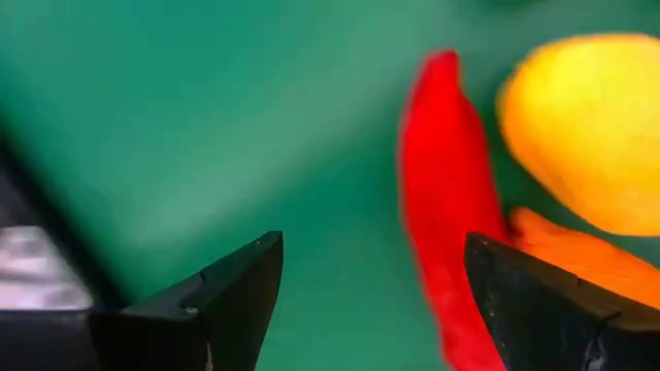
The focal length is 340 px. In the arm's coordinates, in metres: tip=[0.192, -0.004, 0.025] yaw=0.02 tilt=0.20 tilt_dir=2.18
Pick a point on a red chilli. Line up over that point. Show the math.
Red chilli: at (444, 232)
Where the gripper would land: (366, 210)
Gap right in the picture ≈ 0.028 m
Gap up in the picture ≈ 0.001 m
Picture right, in the arm's axes = (cos(yaw), sin(yaw)) = (cos(0.02), sin(0.02)) = (1.000, 0.020)
Picture up, in the arm's axes = (-sin(yaw), cos(yaw)) = (-0.020, 1.000)
Move = gap right * picture right + gap up * picture up = 0.028 * (1.000, 0.020) + 0.001 * (-0.020, 1.000) = (0.028, 0.002) m
New position = tip + move = (0.192, -0.004) + (0.028, 0.002) = (0.220, -0.002) m
Distance to move = sqrt(0.028^2 + 0.002^2) = 0.028 m
Lined up to begin with (within 0.02 m)? 0.028 >= 0.02, so no
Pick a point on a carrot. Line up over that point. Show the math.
Carrot: at (578, 257)
Where the gripper would land: (366, 210)
Gap right in the picture ≈ 0.077 m
Gap up in the picture ≈ -0.009 m
Picture right, in the arm's axes = (cos(yaw), sin(yaw)) = (cos(0.02), sin(0.02)) = (1.000, 0.020)
Picture up, in the arm's axes = (-sin(yaw), cos(yaw)) = (-0.020, 1.000)
Move = gap right * picture right + gap up * picture up = 0.077 * (1.000, 0.020) + (-0.009) * (-0.020, 1.000) = (0.077, -0.007) m
New position = tip + move = (0.192, -0.004) + (0.077, -0.007) = (0.269, -0.011) m
Distance to move = sqrt(0.077^2 + (-0.007)^2) = 0.077 m
Lined up to begin with (within 0.02 m)? 0.077 >= 0.02, so no
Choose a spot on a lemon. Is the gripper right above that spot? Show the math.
Lemon: at (583, 130)
Where the gripper would land: (366, 210)
Gap right in the picture ≈ 0.067 m
Gap up in the picture ≈ 0.037 m
Picture right, in the arm's axes = (cos(yaw), sin(yaw)) = (cos(0.02), sin(0.02)) = (1.000, 0.020)
Picture up, in the arm's axes = (-sin(yaw), cos(yaw)) = (-0.020, 1.000)
Move = gap right * picture right + gap up * picture up = 0.067 * (1.000, 0.020) + 0.037 * (-0.020, 1.000) = (0.066, 0.038) m
New position = tip + move = (0.192, -0.004) + (0.066, 0.038) = (0.258, 0.034) m
Distance to move = sqrt(0.066^2 + 0.038^2) = 0.076 m
Lined up (within 0.02 m)? 0.076 >= 0.02, so no
